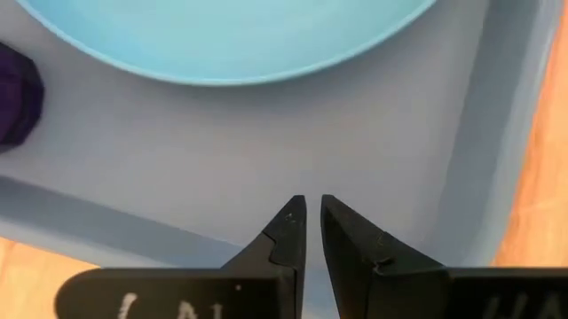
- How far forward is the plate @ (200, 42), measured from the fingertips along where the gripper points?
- about 5.9 cm
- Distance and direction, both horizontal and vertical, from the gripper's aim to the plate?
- left: 5.4 cm, up: 6.3 cm
